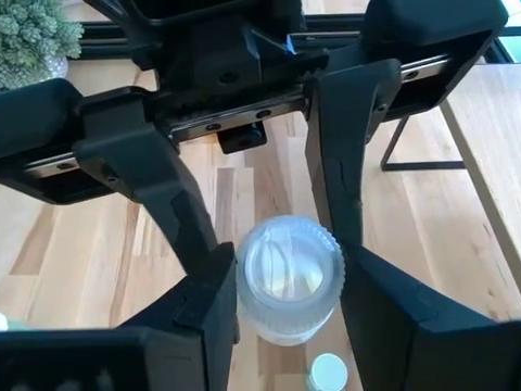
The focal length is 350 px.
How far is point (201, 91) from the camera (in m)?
0.129
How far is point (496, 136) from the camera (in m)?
0.259
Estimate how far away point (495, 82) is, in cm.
29.1
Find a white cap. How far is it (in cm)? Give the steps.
Position in the image: (335, 375)
Opposite edges: (310, 371), (346, 371)
Size in pixels = 346 - 310 = 36 px
True size ≈ 2.6 cm
Distance = focal length · true size / size in pixels = 350 · 2.6 / 36 = 25.3 cm
